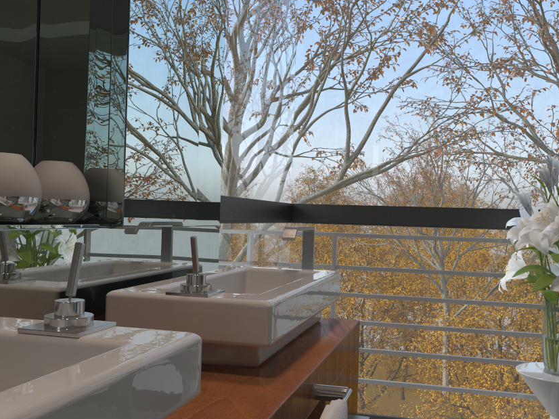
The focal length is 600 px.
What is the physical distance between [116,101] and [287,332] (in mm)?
639

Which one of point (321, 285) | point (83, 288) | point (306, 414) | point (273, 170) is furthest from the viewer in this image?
point (273, 170)

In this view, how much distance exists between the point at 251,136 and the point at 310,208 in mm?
1440

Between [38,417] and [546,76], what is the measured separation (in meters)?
17.1

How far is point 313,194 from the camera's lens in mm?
15735

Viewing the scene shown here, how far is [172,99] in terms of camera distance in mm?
1571

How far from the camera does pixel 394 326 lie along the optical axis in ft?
21.6

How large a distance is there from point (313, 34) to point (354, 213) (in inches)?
120

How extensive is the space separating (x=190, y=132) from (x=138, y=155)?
11.6 inches

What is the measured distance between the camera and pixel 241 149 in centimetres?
407

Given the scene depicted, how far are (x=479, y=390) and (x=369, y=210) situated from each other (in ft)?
13.1

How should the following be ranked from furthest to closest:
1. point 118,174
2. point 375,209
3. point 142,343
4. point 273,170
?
point 273,170
point 375,209
point 118,174
point 142,343

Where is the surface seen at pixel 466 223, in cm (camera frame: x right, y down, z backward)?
(84, 6, -268)

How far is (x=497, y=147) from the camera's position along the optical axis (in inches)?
177

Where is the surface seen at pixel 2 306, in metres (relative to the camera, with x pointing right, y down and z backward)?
(-0.46, 0.16, -1.02)

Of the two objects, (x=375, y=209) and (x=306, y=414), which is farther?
(x=375, y=209)

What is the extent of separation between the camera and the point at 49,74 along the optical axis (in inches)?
55.6

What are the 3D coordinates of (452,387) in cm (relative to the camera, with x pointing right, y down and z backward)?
(183, 188, -626)

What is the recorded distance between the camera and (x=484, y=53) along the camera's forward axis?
15.4 ft

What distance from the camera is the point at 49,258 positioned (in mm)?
1138

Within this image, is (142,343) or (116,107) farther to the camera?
(116,107)

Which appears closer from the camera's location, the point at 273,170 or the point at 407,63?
the point at 273,170

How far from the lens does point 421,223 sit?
2.73 meters
